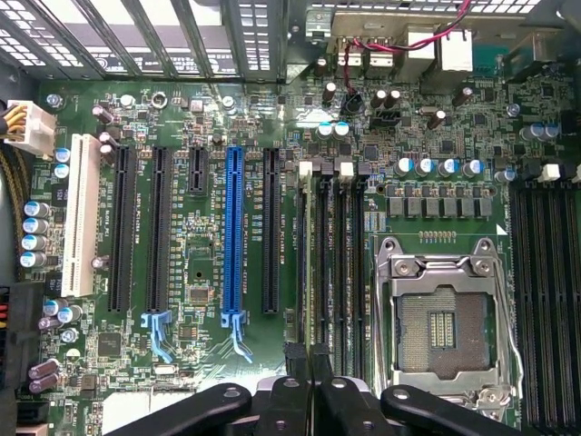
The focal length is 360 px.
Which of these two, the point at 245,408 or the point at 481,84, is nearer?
the point at 245,408

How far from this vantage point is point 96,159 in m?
0.198

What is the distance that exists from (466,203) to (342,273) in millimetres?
83

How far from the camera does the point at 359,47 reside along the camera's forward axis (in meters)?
0.199

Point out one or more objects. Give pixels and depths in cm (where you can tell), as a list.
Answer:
- open processor socket [444, 322]: 20.0 cm
- ram [308, 263]

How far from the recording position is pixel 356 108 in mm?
206

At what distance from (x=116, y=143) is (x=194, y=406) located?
0.538ft

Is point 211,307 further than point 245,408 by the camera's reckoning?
Yes

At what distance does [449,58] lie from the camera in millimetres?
187

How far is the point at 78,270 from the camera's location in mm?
185

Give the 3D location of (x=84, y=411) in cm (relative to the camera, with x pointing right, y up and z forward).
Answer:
(-11.1, -10.2, 19.1)

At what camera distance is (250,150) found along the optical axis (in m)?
0.209

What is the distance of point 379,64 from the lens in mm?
201

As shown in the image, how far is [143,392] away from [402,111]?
217 millimetres

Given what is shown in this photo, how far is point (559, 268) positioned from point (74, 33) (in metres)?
0.286

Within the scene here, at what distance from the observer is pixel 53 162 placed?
7.98 inches

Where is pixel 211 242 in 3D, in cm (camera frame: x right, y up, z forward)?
(-4.5, -1.1, 20.2)
